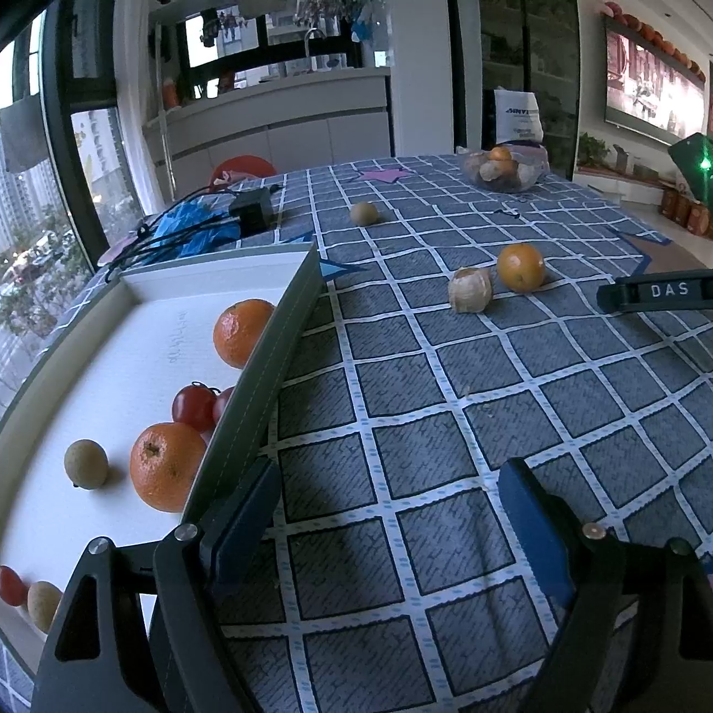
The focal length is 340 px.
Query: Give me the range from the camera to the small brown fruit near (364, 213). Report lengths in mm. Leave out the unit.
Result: 302
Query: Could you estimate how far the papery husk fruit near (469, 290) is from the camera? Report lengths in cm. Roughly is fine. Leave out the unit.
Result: 19
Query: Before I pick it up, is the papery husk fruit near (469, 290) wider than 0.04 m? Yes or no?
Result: No.
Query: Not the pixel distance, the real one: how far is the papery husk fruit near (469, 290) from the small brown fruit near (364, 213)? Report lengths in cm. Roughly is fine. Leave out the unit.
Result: 17
